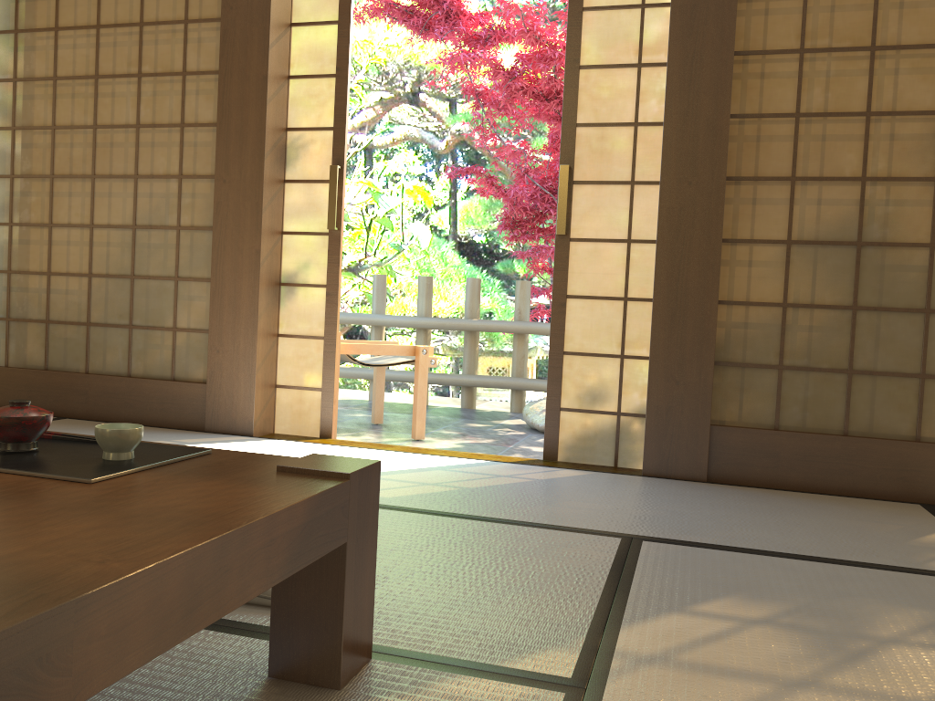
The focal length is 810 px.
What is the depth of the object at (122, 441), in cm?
131.6
